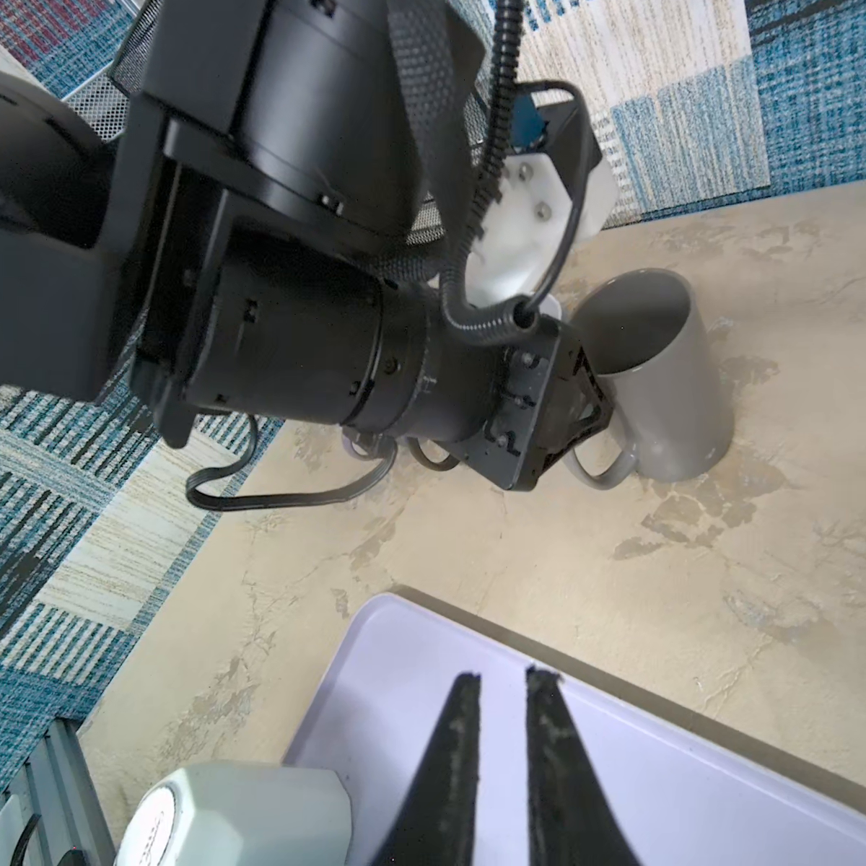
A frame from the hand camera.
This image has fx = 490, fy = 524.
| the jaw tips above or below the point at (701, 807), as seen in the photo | above |
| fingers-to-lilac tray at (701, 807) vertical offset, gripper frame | 17.4 centimeters down |
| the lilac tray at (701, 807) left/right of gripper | right |
